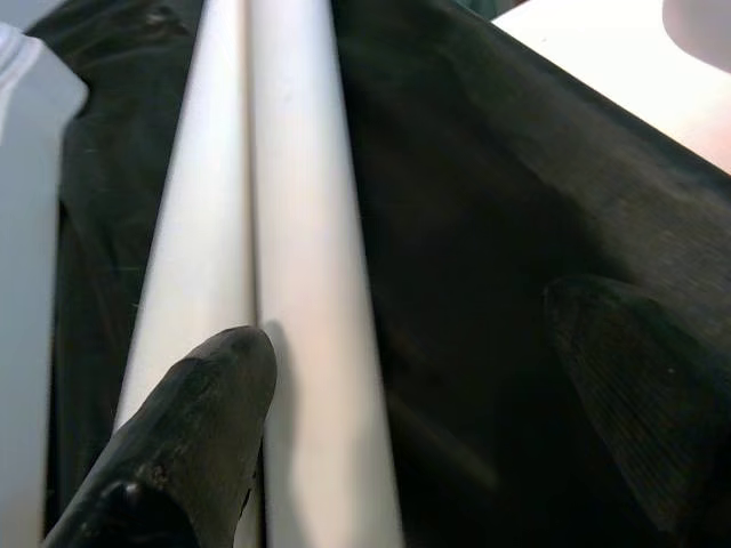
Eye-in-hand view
> Give the depth of pixel (402,384) relative to the camera. Measure in metres.
0.130
> Tell me the distance between the camera and pixel (368,371). Measure in metres.
0.114
> What's the distance from my viewpoint to pixel (260,156)? Measure in metres.
0.153
